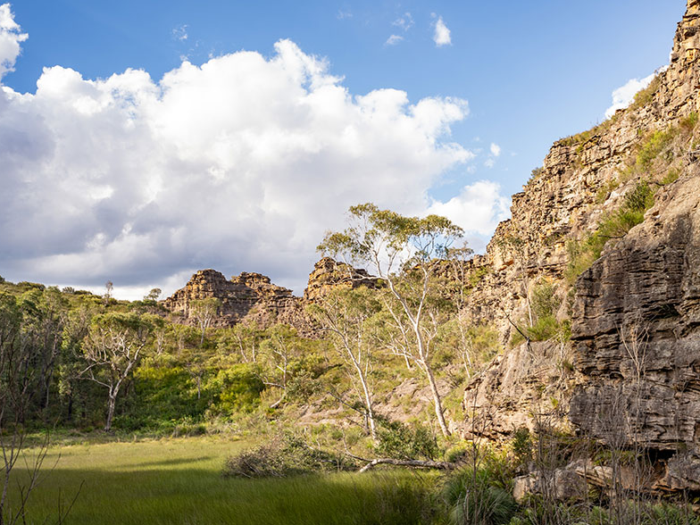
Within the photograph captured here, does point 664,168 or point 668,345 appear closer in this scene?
point 668,345

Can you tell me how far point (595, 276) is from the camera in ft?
30.4

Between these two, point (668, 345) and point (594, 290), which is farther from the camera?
point (594, 290)

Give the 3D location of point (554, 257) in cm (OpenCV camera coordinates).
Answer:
(988, -23, 2153)

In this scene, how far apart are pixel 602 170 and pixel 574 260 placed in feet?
73.0

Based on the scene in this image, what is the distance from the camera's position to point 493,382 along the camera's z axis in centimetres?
1182

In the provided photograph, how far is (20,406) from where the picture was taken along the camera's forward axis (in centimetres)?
326

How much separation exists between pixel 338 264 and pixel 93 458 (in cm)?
1695

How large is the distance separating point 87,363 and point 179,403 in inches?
392

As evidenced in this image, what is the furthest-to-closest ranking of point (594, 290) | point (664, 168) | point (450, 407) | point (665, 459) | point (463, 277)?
point (463, 277) → point (450, 407) → point (664, 168) → point (594, 290) → point (665, 459)

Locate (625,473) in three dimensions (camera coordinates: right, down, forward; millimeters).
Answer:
(4304, 3295, 6906)

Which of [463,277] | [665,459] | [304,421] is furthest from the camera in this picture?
[463,277]

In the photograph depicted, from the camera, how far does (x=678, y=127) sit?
40.4ft

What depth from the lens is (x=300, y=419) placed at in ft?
120

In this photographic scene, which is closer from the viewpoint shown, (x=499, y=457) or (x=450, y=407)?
(x=499, y=457)

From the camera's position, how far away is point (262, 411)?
134ft

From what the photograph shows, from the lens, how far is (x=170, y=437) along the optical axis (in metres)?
36.8

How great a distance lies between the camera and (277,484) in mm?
12674

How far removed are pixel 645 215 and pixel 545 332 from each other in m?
3.77

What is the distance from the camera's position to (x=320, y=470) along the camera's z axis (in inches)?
537

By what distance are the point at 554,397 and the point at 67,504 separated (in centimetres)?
1272

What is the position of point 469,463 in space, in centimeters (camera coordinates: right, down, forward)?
(261, 439, 974)

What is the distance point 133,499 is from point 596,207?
19.9 meters
